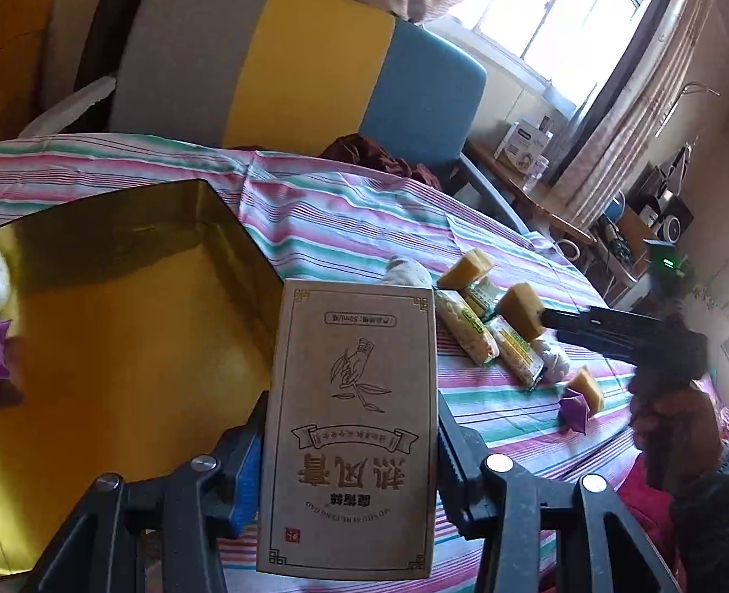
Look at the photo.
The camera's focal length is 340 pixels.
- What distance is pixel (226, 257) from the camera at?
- Maybe 30.1 centimetres.
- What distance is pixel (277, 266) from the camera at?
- Maybe 34.1 centimetres.
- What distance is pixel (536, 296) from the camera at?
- Maybe 44.0 centimetres.
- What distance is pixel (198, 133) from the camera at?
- Maybe 80.3 centimetres.
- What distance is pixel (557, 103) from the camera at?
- Maybe 131.0 centimetres.
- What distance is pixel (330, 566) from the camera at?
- Maybe 7.1 centimetres.
